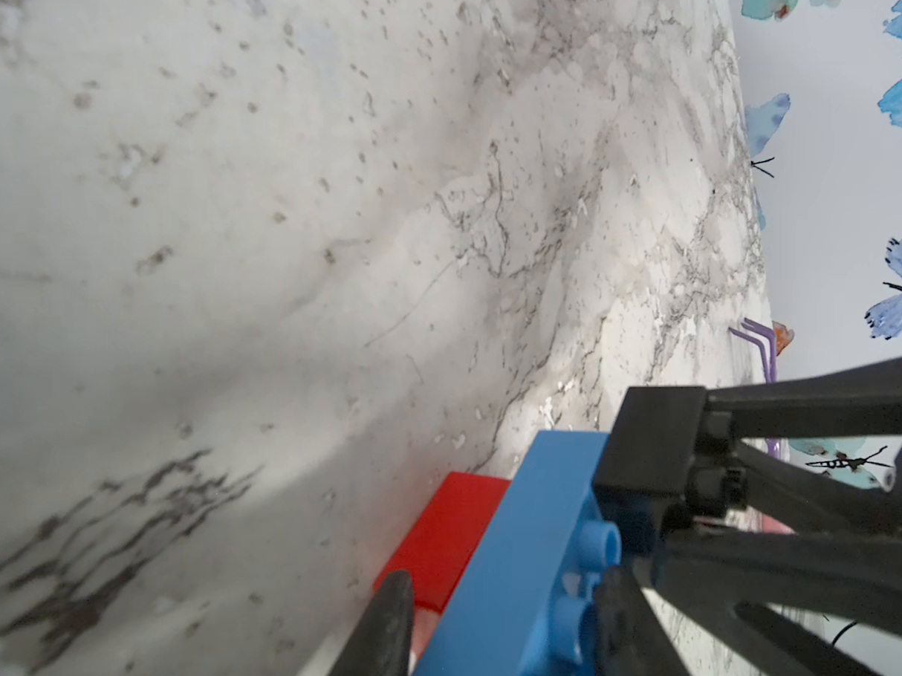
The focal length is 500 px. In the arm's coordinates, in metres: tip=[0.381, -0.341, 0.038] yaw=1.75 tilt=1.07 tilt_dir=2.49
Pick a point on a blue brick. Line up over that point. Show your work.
Blue brick: at (546, 492)
Where the gripper would land: (459, 579)
Gap right in the image ≈ 0.009 m
Gap up in the image ≈ 0.017 m
Image right, in the arm's axes = (cos(yaw), sin(yaw)) = (cos(1.75), sin(1.75)) = (-0.178, 0.984)
Image up, in the arm's axes = (-sin(yaw), cos(yaw)) = (-0.984, -0.178)
Move = gap right · image right + gap up · image up = 0.009 · (-0.178, 0.984) + 0.017 · (-0.984, -0.178) = (-0.018, 0.006) m
New position = tip + move = (0.381, -0.341) + (-0.018, 0.006) = (0.363, -0.335) m
Distance to move = √((-0.018)² + 0.006²) = 0.019 m
Already lined up (within 0.02 m)? 0.019 < 0.02, so yes
